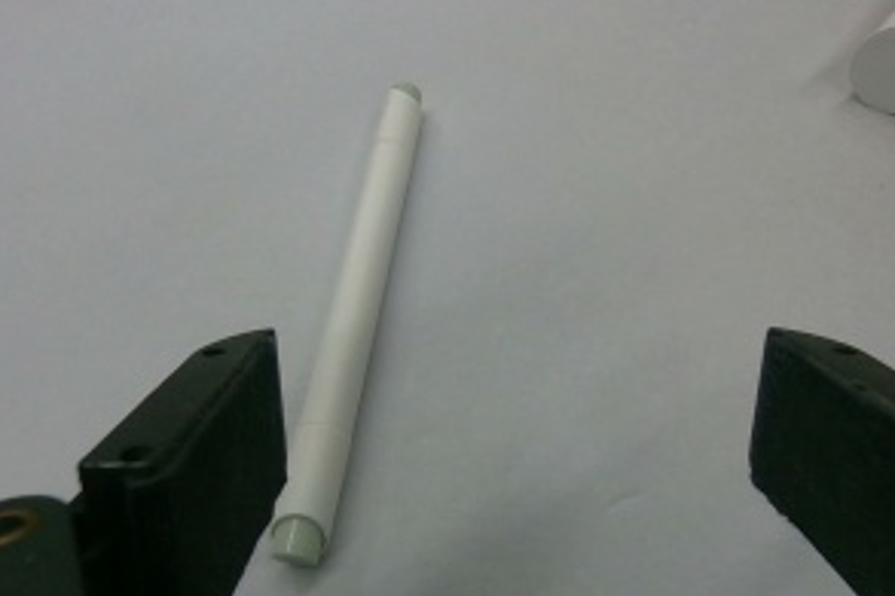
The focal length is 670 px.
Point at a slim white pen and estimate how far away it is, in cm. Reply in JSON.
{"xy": [349, 313], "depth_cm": 17.0}
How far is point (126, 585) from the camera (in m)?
0.066
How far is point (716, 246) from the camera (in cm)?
18.0
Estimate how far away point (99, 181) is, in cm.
22.0
